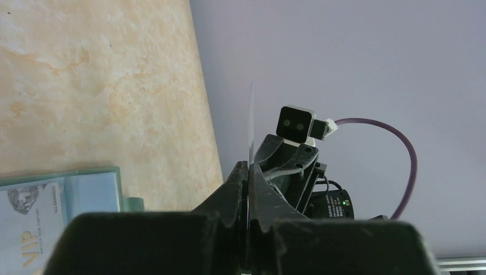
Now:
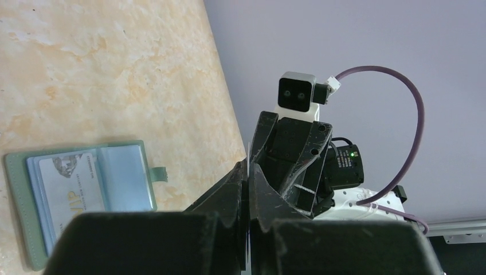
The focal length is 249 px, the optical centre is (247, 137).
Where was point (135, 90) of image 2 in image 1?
[116, 110]
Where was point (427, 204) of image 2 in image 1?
hidden
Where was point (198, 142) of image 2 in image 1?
[176, 168]
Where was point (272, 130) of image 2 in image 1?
moved
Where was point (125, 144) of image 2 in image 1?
[99, 170]
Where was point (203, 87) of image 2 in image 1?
[186, 109]
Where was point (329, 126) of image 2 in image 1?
moved
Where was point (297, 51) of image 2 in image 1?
[282, 82]
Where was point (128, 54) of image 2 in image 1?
[112, 70]
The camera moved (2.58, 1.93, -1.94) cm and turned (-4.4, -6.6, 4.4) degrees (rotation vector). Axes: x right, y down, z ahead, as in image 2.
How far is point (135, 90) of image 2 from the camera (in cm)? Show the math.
Match in image 1: (116, 110)
Lens distortion: small
Without the rotation = (116, 110) rotated by (4.4, 6.6, -4.4) degrees = (147, 101)
Parallax in x = 147 − 135 = 12 px
Pixels from centre = 147 − 247 = -100 px
Depth = (focal length × move right − pixels from centre × move ahead) ÷ parallax = (249 × 2.58 − (-100) × (-1.94)) ÷ 12 = (642.42 − 194) ÷ 12 = 448.42 ÷ 12 = 37.4 cm
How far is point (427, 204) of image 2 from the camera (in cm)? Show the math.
Match in image 1: hidden, so can't triangulate
Depth ≈ 70.2 cm
